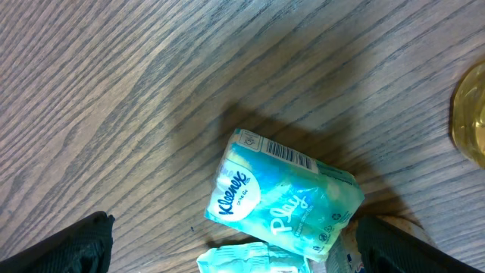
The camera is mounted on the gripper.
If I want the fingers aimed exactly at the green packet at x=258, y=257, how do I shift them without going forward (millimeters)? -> 13 millimetres right; 86 millimetres down
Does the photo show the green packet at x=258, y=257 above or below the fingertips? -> Below
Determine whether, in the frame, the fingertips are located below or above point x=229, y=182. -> Below
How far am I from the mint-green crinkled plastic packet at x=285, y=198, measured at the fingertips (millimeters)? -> 32 millimetres
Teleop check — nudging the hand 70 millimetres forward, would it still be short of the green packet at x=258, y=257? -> No
